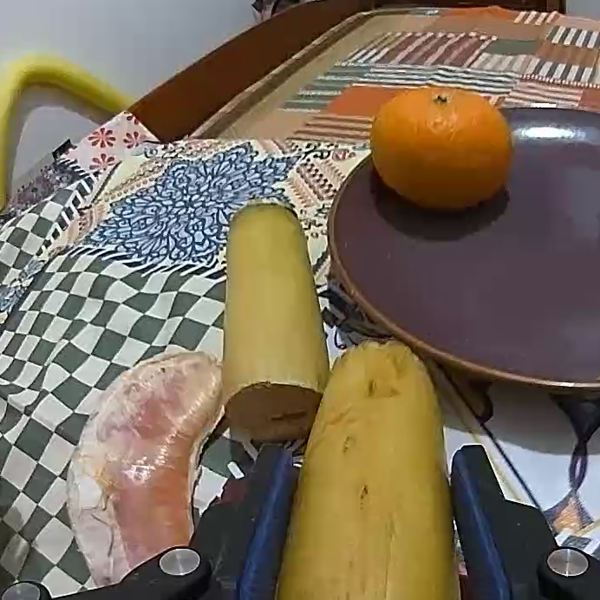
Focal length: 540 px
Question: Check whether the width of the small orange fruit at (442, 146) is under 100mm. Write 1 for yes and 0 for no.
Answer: 1

